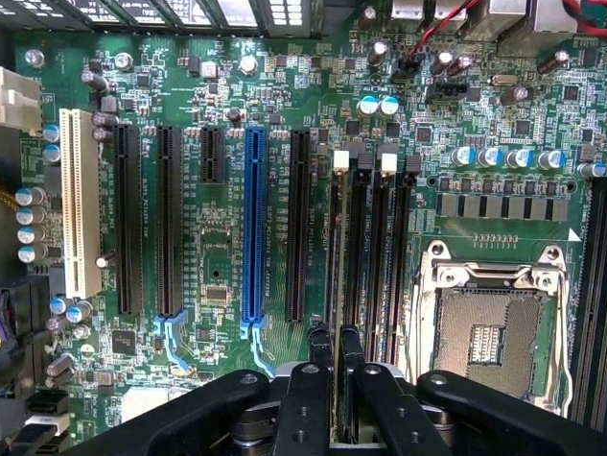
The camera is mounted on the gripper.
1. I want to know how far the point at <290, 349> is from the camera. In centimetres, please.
19.1 cm
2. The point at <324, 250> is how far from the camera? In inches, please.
7.3 in
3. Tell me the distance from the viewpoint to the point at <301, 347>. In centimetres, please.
19.0 cm
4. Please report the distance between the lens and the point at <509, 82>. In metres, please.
0.173 m
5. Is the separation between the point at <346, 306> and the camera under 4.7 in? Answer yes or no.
no
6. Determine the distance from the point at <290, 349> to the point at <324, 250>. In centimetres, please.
5.4 cm
